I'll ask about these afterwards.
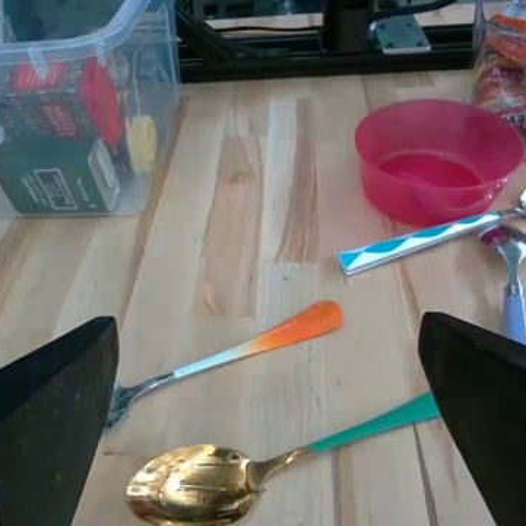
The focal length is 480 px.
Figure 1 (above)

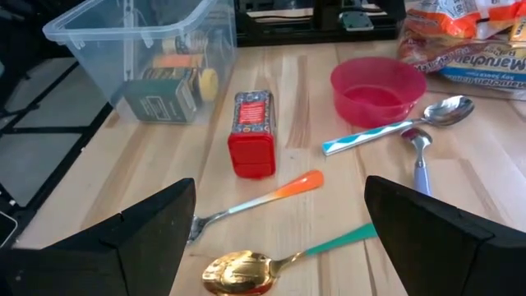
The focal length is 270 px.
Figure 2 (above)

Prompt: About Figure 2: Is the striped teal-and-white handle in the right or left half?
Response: Right

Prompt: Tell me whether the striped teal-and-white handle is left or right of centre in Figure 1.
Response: Right

